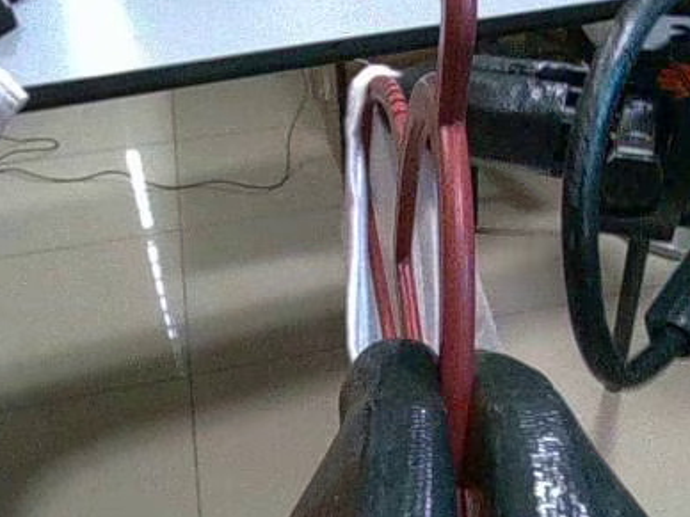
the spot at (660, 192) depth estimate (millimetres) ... 181
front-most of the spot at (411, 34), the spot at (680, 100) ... spot at (680, 100)
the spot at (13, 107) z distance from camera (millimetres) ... 656
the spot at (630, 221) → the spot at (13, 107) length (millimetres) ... 608
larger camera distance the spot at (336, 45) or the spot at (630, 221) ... spot at (336, 45)
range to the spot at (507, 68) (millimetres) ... 190
